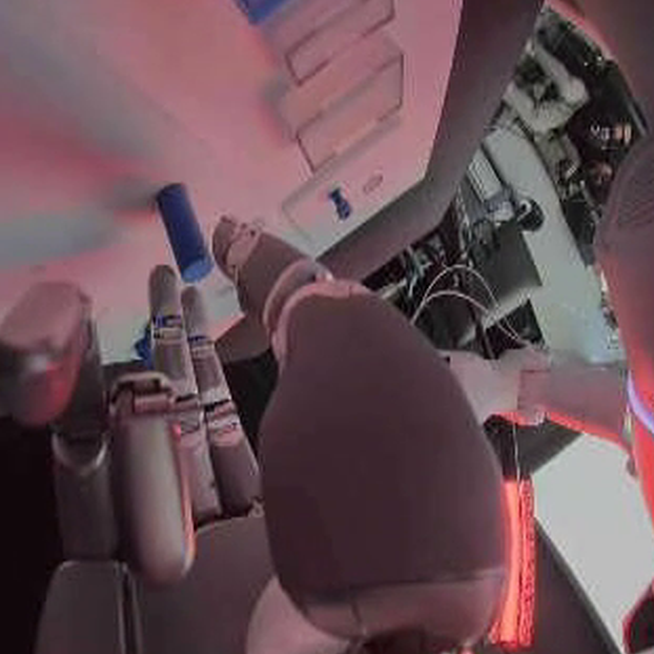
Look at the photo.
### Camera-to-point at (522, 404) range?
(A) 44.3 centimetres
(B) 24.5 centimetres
A

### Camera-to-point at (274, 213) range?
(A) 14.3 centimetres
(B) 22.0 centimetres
B

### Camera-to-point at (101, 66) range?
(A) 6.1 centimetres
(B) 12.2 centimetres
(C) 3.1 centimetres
A

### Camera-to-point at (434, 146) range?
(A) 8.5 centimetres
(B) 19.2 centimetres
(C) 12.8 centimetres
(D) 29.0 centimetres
D

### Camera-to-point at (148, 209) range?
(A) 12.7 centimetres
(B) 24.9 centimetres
A

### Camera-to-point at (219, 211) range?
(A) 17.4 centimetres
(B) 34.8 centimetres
A

